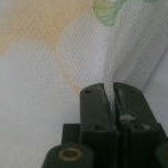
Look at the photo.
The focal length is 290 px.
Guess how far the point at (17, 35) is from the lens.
Approximately 13.3 centimeters.

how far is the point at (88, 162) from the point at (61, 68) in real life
Approximately 6.6 centimeters.

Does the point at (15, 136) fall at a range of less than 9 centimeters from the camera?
No.

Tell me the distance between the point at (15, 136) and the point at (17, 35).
Approximately 4.6 centimeters.

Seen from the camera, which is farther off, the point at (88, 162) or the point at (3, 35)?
The point at (3, 35).

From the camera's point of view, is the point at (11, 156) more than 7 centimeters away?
Yes.

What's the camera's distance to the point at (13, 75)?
Approximately 12.6 centimeters.

